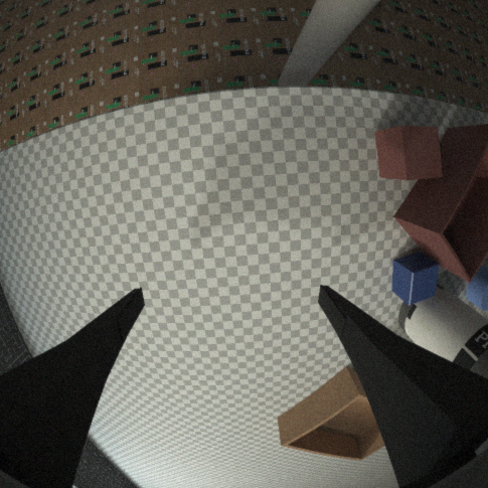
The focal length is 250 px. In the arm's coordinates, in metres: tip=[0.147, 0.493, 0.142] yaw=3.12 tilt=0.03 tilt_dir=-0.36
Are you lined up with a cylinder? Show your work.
Cylinder: at (484, 288)
Where the gripper would land: (233, 259)
Offset right in the image ≈ 0.300 m
Offset up in the image ≈ -0.045 m
Image right, in the arm's axes = (cos(yaw), sin(yaw)) = (cos(3.12), sin(3.12)) = (-1.000, 0.022)
Image up, in the arm's axes = (-sin(yaw), cos(yaw)) = (-0.022, -1.000)
Move = offset right × image right + offset up × image up = 0.300 × (-1.000, 0.022) + (-0.045) × (-0.022, -1.000) = (-0.299, 0.052) m
New position = tip + move = (0.147, 0.493) + (-0.299, 0.052) = (-0.152, 0.545) m
Length of the move = √((-0.299)² + 0.052²) = 0.303 m
Lined up (within 0.02 m)? 0.303 ≥ 0.02, so no
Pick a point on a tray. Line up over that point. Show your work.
Tray: at (340, 431)
Where the gripper would land: (233, 259)
Offset right in the image ≈ 0.160 m
Offset up in the image ≈ -0.294 m
Image right, in the arm's axes = (cos(yaw), sin(yaw)) = (cos(3.12), sin(3.12)) = (-1.000, 0.022)
Image up, in the arm's axes = (-sin(yaw), cos(yaw)) = (-0.022, -1.000)
Move = offset right × image right + offset up × image up = 0.160 × (-1.000, 0.022) + (-0.294) × (-0.022, -1.000) = (-0.154, 0.298) m
New position = tip + move = (0.147, 0.493) + (-0.154, 0.298) = (-0.007, 0.791) m
Length of the move = √((-0.154)² + 0.298²) = 0.335 m
Lined up before the move (within 0.02 m)? 0.335 ≥ 0.02, so no
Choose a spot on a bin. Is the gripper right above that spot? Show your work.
Bin: at (476, 206)
Where the gripper would land: (233, 259)
Offset right in the image ≈ 0.250 m
Offset up in the image ≈ 0.051 m
Image right, in the arm's axes = (cos(yaw), sin(yaw)) = (cos(3.12), sin(3.12)) = (-1.000, 0.022)
Image up, in the arm's axes = (-sin(yaw), cos(yaw)) = (-0.022, -1.000)
Move = offset right × image right + offset up × image up = 0.250 × (-1.000, 0.022) + 0.051 × (-0.022, -1.000) = (-0.251, -0.045) m
New position = tip + move = (0.147, 0.493) + (-0.251, -0.045) = (-0.104, 0.448) m
Length of the move = √((-0.251)² + (-0.045)²) = 0.255 m
Lined up (within 0.02 m)? 0.255 ≥ 0.02, so no
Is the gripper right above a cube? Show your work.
Cube: at (415, 278)
Where the gripper would land: (233, 259)
Offset right in the image ≈ 0.159 m
Offset up in the image ≈ -0.012 m
Image right, in the arm's axes = (cos(yaw), sin(yaw)) = (cos(3.12), sin(3.12)) = (-1.000, 0.022)
Image up, in the arm's axes = (-sin(yaw), cos(yaw)) = (-0.022, -1.000)
Move = offset right × image right + offset up × image up = 0.159 × (-1.000, 0.022) + (-0.012) × (-0.022, -1.000) = (-0.159, 0.015) m
New position = tip + move = (0.147, 0.493) + (-0.159, 0.015) = (-0.012, 0.508) m
Length of the move = √((-0.159)² + 0.015²) = 0.160 m
Lined up (within 0.02 m)? 0.160 ≥ 0.02, so no
